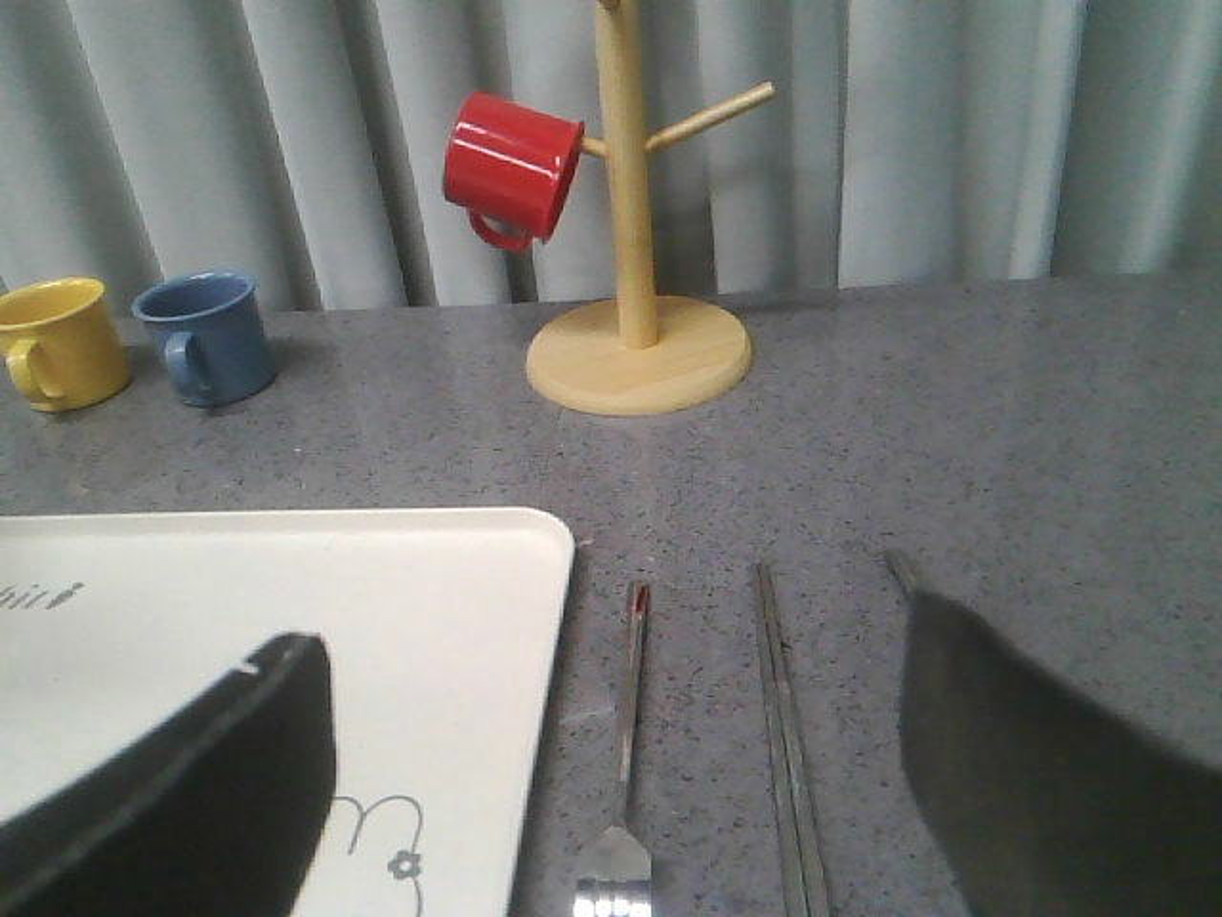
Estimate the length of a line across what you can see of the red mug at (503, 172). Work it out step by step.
Actual span ≈ 7.2 cm
Opposite edges: (445, 153), (566, 193)
Span in pixels = √((566 − 445)² + (193 − 153)²) = 127 px
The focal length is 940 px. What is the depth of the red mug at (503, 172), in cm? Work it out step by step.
Depth = focal length × actual span ÷ span in pixels = 940 × 7.2 ÷ 127 = 53.3 cm
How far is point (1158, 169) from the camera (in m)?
0.636
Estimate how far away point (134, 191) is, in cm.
70.1
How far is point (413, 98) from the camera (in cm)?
64.8
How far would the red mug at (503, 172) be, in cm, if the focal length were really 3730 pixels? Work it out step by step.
Depth = focal length × actual span ÷ span in pixels = 3730 × 7.2 ÷ 127 = 211.5 cm
